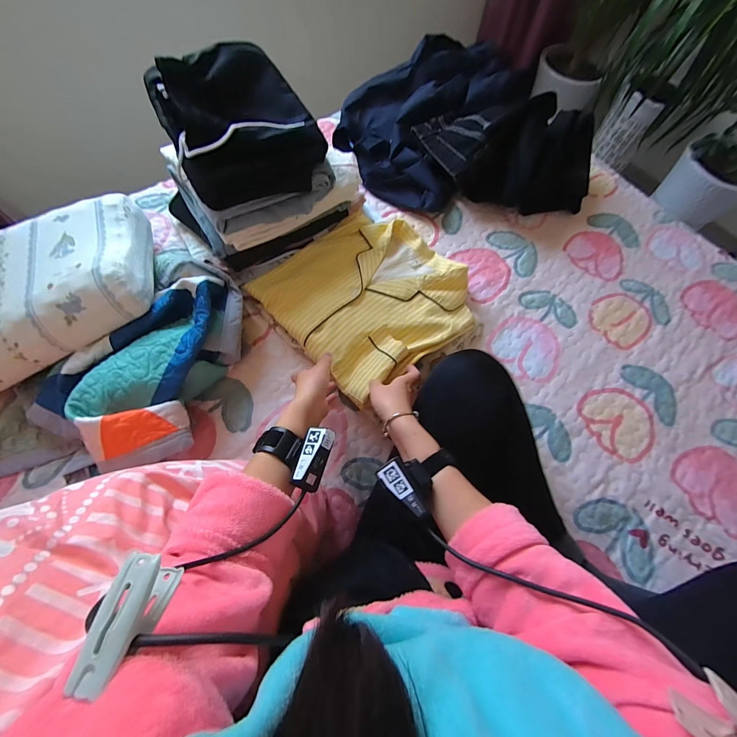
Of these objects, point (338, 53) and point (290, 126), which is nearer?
point (290, 126)

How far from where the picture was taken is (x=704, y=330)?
702 millimetres

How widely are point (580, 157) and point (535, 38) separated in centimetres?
105.3

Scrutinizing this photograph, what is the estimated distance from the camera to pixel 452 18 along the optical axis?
1.47m

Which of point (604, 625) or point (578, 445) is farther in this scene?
point (578, 445)

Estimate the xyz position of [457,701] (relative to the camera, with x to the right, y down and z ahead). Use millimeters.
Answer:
(52, 193, 189)

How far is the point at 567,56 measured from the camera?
1.35 m

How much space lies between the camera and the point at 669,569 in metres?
0.53

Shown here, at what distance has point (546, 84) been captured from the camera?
1433mm

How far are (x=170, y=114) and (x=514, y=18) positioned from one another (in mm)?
1610

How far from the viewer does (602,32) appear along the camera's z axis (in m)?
1.23

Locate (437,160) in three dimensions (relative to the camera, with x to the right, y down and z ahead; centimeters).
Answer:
(15.6, -47.1, 73.9)

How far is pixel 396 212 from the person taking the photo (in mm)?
762

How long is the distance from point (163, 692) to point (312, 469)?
22.2 centimetres

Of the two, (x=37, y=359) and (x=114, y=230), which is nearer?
(x=37, y=359)

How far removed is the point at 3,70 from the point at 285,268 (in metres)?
1.03

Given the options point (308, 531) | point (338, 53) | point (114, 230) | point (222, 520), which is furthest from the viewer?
point (338, 53)

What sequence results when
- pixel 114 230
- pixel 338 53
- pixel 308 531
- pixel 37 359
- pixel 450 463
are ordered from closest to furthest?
pixel 450 463, pixel 308 531, pixel 37 359, pixel 114 230, pixel 338 53

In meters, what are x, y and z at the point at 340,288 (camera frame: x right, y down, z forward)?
(-0.051, -0.147, 0.597)

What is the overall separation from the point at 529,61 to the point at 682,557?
73.03 inches

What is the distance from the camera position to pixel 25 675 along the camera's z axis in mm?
219

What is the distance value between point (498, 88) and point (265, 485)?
1115mm

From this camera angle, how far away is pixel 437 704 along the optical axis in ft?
0.60
